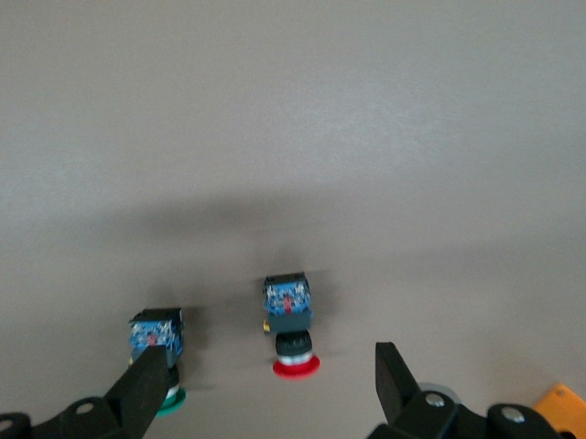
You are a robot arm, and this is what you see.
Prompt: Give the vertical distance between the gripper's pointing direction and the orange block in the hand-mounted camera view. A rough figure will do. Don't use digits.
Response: Down eleven centimetres

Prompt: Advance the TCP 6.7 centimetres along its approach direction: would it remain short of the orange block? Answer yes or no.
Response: Yes

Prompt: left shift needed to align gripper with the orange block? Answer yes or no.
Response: No

